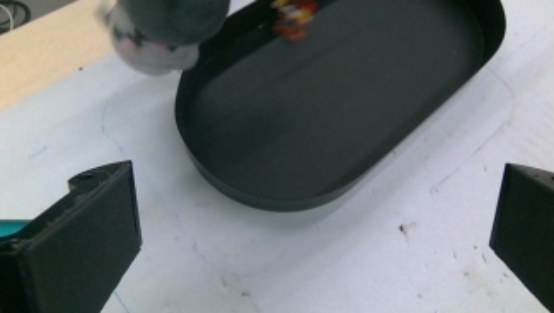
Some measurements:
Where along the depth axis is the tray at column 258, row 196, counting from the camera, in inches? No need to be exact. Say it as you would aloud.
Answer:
nine inches
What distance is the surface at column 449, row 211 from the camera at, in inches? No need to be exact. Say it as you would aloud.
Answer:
ten inches
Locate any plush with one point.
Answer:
column 164, row 4
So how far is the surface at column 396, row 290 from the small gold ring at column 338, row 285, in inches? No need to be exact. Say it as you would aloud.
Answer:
not in this picture
